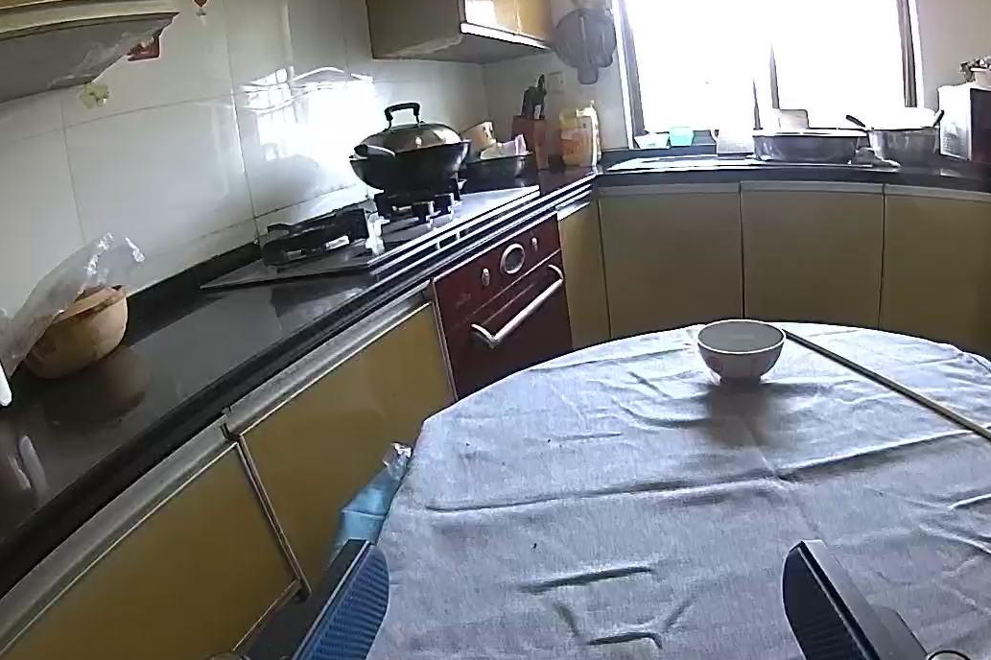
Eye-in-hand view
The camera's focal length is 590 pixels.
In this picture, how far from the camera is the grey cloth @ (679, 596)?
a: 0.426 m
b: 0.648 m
a
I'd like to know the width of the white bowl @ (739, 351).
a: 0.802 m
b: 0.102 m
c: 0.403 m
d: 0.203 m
b
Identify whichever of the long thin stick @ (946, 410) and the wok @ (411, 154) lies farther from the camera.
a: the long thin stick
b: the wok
b
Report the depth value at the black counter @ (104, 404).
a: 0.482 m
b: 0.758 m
a
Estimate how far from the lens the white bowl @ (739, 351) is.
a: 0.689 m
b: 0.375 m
a
